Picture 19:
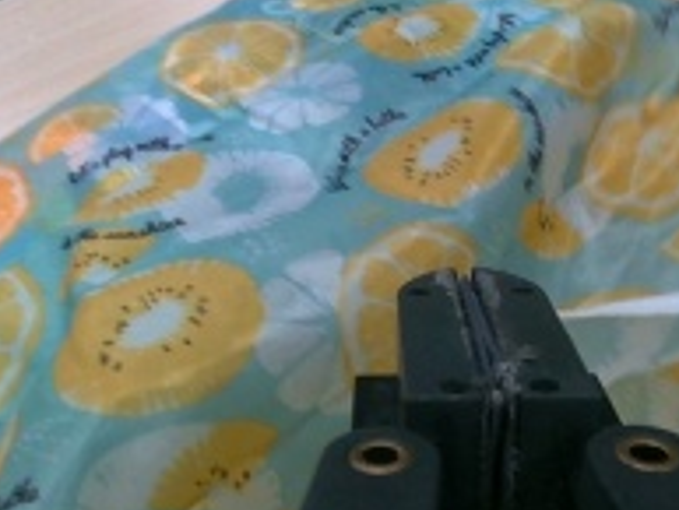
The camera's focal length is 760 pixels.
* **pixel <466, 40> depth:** 0.26 m
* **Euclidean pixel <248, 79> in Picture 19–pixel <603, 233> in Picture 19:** 0.13 m
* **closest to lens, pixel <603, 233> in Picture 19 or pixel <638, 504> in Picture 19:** pixel <638, 504> in Picture 19
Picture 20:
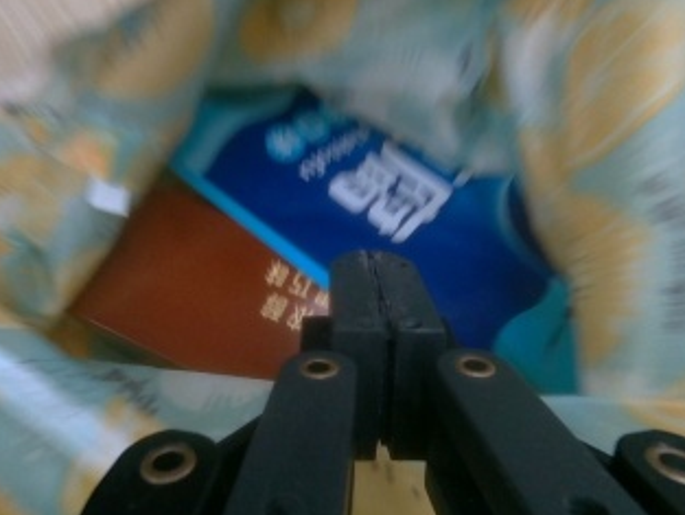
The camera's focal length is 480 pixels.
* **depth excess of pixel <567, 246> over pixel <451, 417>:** 0.10 m
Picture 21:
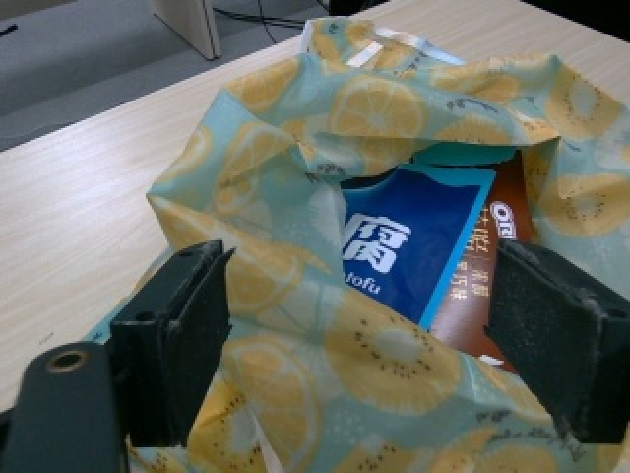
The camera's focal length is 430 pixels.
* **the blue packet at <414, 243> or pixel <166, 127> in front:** the blue packet at <414, 243>
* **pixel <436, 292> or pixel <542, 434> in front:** pixel <542, 434>
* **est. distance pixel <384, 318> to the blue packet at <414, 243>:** 0.09 m
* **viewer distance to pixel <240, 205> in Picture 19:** 0.22 m
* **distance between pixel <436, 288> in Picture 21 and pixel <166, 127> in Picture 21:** 0.30 m
